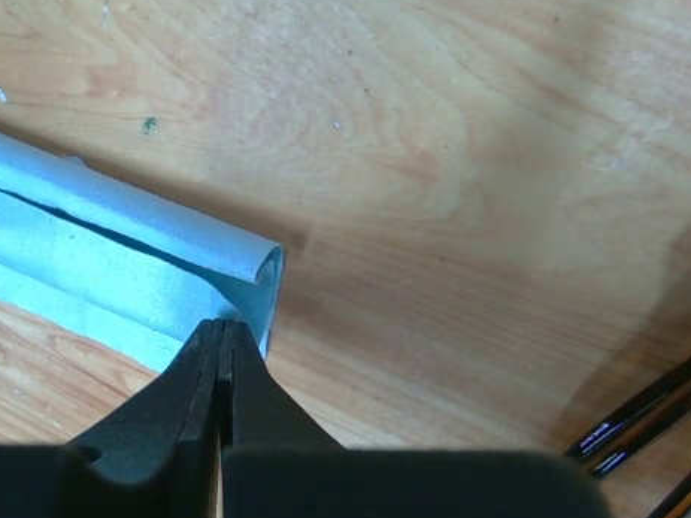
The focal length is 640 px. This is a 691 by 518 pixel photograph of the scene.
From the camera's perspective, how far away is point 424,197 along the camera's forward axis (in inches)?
5.44

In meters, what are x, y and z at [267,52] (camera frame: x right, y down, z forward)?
(-0.016, -0.043, 0.133)

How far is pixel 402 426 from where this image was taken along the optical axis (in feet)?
0.546

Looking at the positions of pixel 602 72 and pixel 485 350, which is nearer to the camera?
pixel 602 72

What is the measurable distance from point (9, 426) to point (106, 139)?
125 mm

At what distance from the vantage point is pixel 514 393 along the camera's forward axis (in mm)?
153

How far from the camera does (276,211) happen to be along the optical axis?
0.487 feet

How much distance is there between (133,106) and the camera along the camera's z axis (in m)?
0.146

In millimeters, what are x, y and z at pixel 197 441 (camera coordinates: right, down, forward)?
(-18, 22, 77)

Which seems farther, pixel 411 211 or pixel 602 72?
pixel 411 211

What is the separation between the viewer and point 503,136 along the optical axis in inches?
5.07

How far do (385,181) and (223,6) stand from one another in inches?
1.97

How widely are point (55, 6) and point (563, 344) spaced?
0.136 m

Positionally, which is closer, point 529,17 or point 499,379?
point 529,17

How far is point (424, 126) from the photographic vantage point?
13.1 cm

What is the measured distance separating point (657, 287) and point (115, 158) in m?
0.123

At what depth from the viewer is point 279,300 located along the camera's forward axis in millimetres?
159

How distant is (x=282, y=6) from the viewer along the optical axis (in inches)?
5.03

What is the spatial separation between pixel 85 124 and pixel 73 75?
0.48 inches

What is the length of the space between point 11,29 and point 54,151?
3.1cm

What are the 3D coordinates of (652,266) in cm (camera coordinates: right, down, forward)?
(5.8, 0.1, 13.3)
